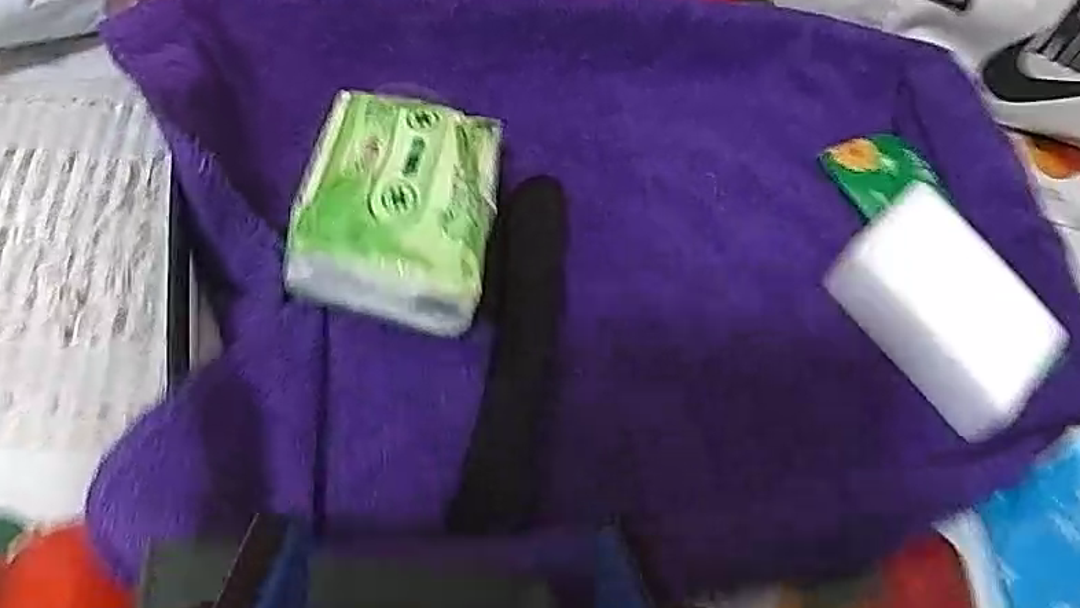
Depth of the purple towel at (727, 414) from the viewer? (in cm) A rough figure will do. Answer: roughly 25 centimetres
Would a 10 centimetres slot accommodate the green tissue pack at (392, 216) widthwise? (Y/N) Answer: Y
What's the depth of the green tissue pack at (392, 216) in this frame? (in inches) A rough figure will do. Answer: roughly 9 inches
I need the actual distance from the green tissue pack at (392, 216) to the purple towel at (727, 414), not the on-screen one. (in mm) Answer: roughly 117 millimetres
